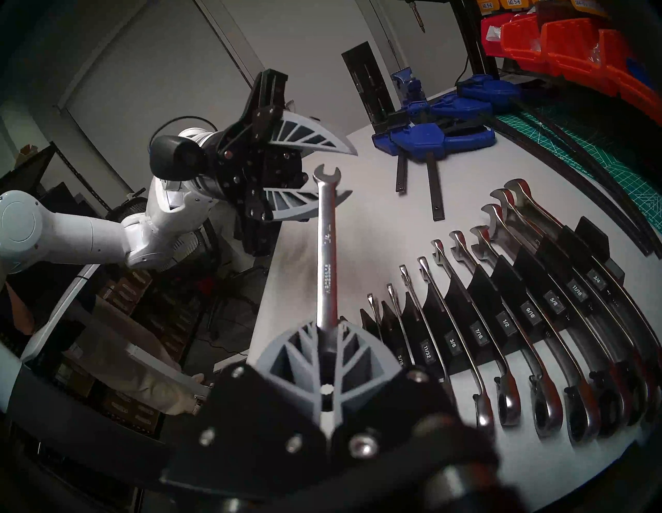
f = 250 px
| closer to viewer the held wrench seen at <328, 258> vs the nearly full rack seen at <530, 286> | held wrench |
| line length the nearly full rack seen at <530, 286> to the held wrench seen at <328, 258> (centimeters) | 14.4 |
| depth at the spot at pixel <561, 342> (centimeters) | 12.7 |
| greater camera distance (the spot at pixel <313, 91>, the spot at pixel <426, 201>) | spot at pixel <313, 91> |
